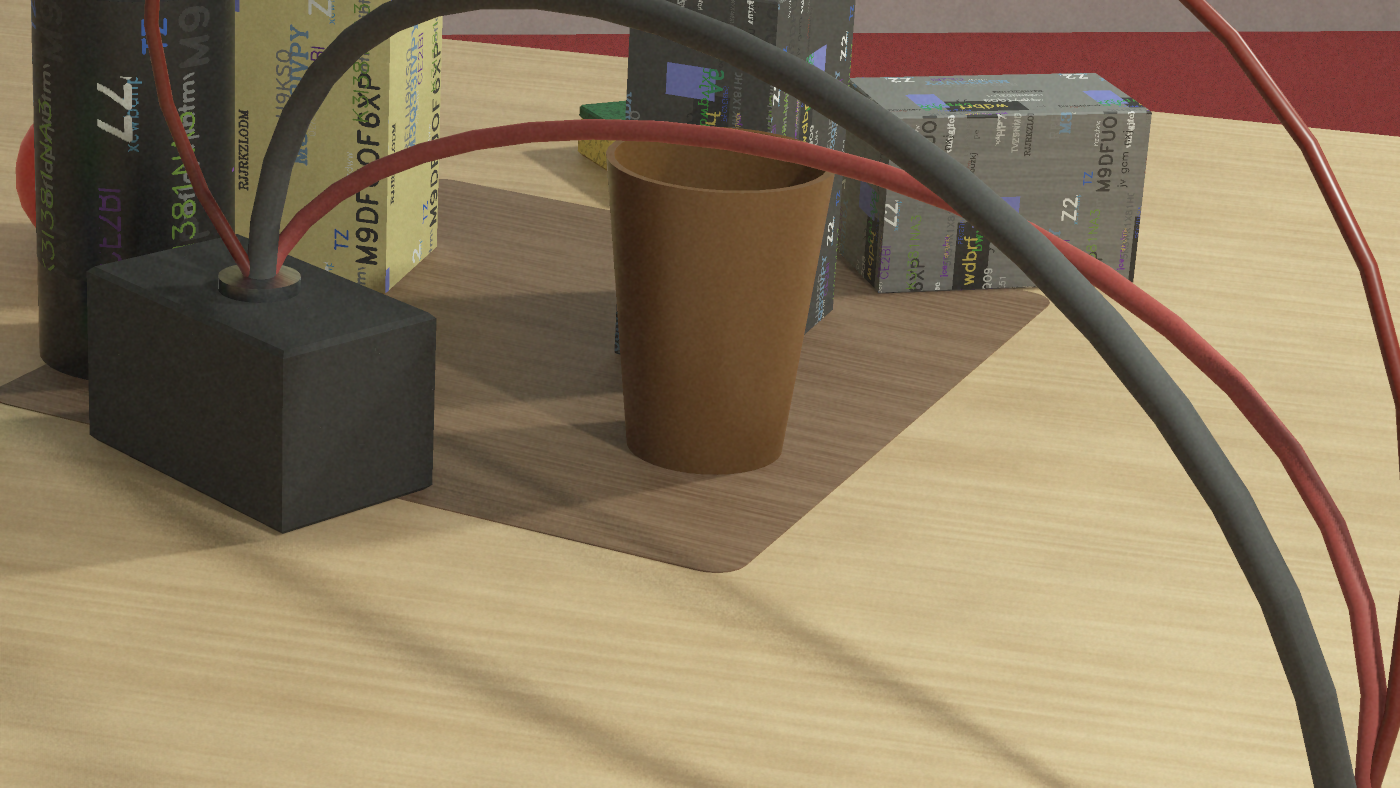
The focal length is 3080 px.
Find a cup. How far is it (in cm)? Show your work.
Position in the image: (711, 298)
Opposite edges: (616, 294), (804, 330)
Span in pixels = √((804 − 616)² + (330 − 294)²) = 191 px
True span ≈ 6.9 cm
Depth = focal length × true span ÷ span in pixels = 3080 × 6.9 ÷ 191 = 111.3 cm
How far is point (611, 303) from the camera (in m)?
1.30
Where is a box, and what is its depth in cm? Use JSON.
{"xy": [1021, 152], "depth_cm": 132.6}
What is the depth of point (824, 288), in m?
1.29
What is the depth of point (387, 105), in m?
1.27
